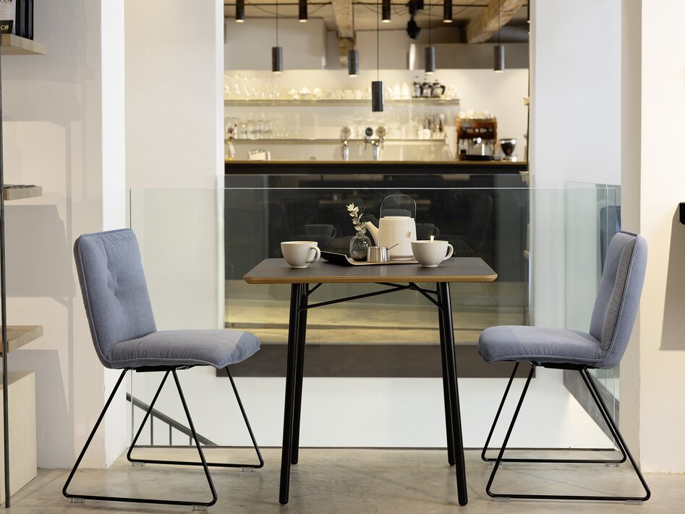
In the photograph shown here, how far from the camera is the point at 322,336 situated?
409cm

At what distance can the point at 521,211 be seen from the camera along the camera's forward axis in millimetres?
4060

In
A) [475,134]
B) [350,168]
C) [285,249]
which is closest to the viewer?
[285,249]

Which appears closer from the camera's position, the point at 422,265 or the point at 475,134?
the point at 422,265

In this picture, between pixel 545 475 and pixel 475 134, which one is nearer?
pixel 545 475

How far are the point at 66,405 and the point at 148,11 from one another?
10.8 ft

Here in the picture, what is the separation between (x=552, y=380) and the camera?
408 centimetres

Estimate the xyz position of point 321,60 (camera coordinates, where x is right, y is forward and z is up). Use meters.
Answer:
(-0.28, 11.17, 2.64)

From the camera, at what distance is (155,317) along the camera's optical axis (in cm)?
381

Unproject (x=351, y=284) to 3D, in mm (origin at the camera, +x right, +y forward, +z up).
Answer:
(43, 4130, -138)

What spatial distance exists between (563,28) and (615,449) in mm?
4103

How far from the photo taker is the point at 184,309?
392 centimetres

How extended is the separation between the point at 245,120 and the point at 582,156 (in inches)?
201

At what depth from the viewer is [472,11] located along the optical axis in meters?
11.0

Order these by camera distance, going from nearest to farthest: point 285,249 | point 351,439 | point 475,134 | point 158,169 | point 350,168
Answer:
1. point 285,249
2. point 351,439
3. point 158,169
4. point 350,168
5. point 475,134

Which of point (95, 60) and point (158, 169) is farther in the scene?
point (158, 169)

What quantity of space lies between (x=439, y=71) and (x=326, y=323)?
23.3ft

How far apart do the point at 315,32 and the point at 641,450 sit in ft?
29.5

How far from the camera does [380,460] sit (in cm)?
328

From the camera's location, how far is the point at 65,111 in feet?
10.3

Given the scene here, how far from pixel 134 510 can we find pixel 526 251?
2.26m

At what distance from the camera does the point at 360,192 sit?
392 cm

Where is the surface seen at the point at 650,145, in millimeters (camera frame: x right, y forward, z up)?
(1149, 3111, 414)
